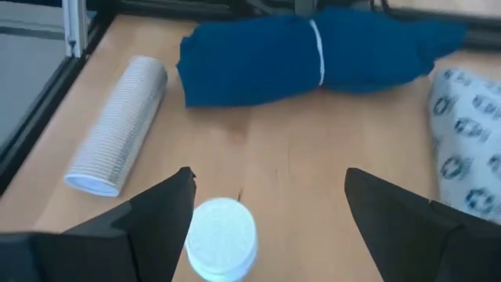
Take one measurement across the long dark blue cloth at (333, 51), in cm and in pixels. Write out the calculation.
True size ~ 35.3 cm
Edge pixels: (178, 69), (464, 36)
Apparent size = sqrt((464 - 178)**2 + (69 - 36)**2) = 288 px
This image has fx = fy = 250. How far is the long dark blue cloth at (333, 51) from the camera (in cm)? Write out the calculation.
Distance from the camera = focal length * true size / apparent size = 250 * 35.3 / 288 = 30.6 cm
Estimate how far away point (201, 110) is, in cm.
32.1
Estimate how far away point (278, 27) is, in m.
0.297
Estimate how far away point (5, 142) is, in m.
0.274
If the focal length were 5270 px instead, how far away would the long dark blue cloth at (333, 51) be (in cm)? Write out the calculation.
Distance from the camera = focal length * true size / apparent size = 5270 * 35.3 / 288 = 645.9 cm
